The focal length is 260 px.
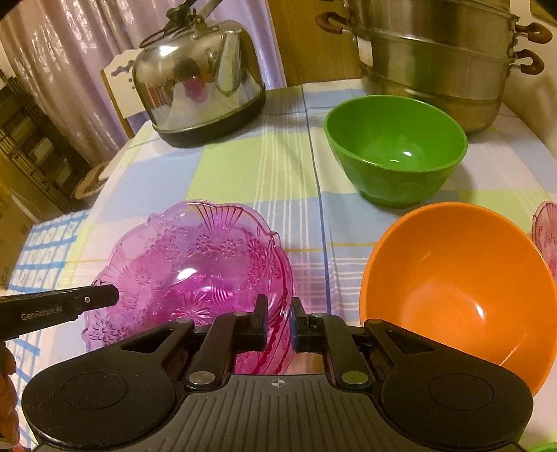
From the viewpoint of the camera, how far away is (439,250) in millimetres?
169

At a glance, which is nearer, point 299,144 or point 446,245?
point 446,245

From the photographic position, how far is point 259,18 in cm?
37.1

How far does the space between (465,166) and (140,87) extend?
51.1 centimetres

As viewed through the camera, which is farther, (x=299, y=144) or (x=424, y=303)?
(x=299, y=144)

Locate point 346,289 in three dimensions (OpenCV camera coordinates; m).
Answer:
(0.061, 0.043, 0.220)

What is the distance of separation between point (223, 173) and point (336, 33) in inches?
11.45

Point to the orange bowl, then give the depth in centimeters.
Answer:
(456,278), 17.3 centimeters

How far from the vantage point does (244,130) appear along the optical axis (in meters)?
0.409

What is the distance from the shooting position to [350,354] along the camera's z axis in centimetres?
6.6

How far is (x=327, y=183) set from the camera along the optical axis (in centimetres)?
29.9

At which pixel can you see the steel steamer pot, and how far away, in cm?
[439,59], 21.4 cm

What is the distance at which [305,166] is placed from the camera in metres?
0.326

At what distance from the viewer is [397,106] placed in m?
0.256

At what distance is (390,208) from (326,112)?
0.234m

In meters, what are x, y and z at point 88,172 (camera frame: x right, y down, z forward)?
(-1.502, -0.543, 1.629)

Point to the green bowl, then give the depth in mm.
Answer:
[395,148], 277 mm

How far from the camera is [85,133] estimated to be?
1.430 metres

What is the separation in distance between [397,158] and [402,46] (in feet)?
0.505
